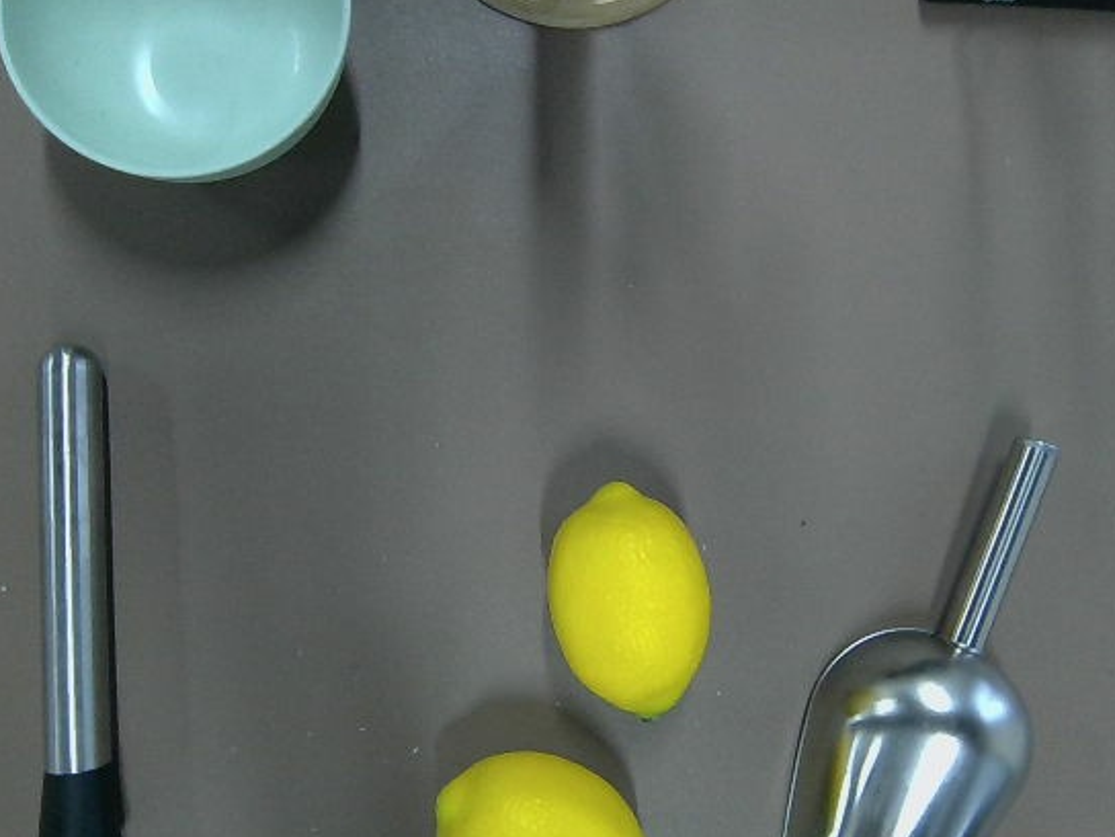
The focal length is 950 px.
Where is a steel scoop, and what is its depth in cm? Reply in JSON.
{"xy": [913, 751], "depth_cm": 39.4}
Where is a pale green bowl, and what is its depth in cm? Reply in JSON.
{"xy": [175, 50], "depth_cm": 41.0}
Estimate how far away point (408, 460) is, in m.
0.413
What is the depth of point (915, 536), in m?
0.423
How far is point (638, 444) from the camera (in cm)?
41.9
